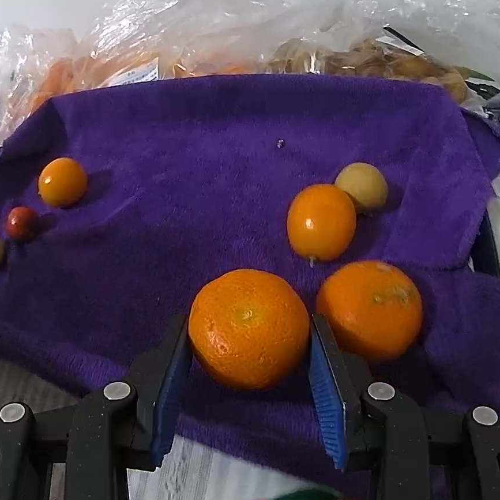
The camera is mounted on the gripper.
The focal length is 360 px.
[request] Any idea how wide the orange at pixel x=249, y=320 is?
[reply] About 3.7 centimetres.
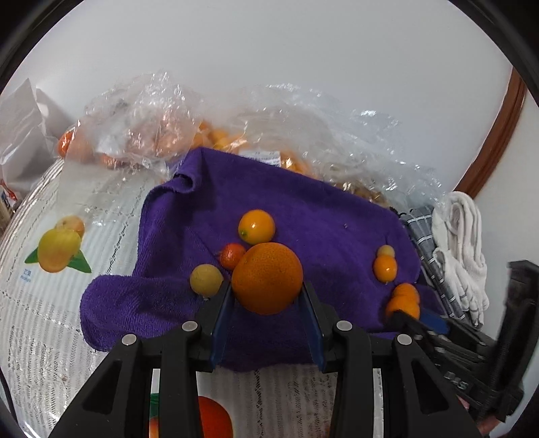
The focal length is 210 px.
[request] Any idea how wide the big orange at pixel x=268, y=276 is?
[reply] About 3.5 centimetres.
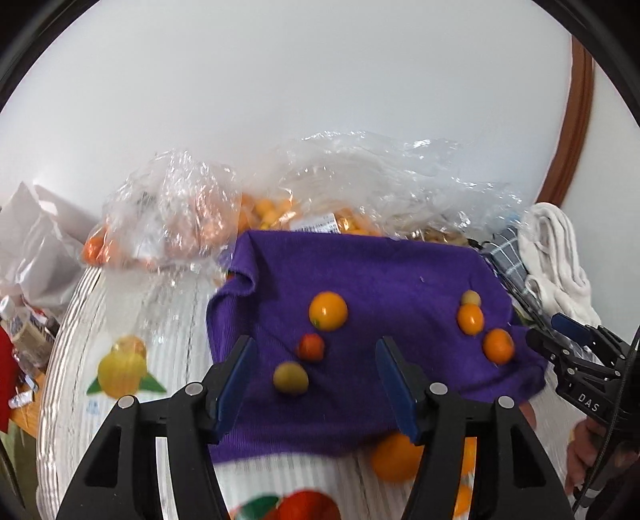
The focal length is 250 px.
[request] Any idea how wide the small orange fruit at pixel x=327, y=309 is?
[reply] About 3.4 centimetres.
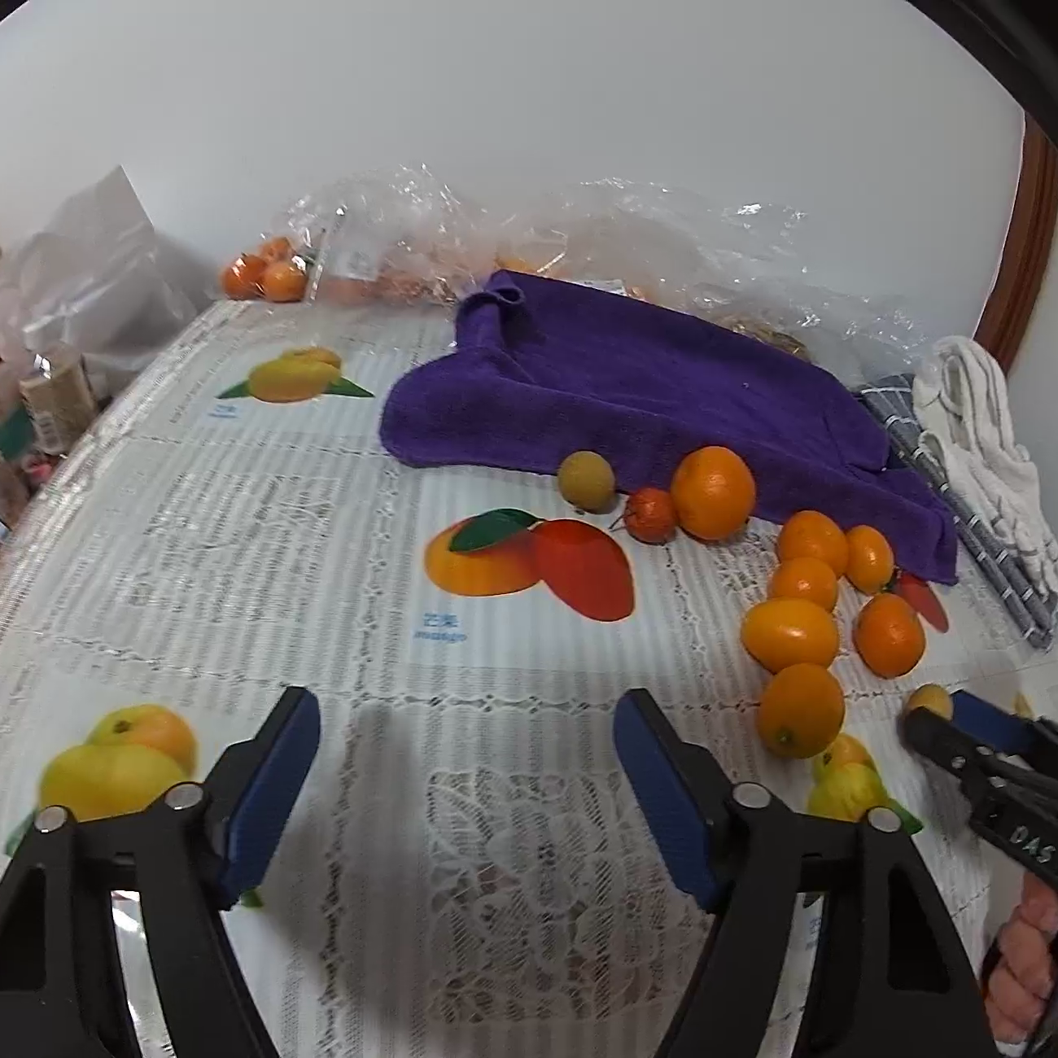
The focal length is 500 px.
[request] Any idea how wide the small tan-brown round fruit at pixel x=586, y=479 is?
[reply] About 2.5 centimetres.
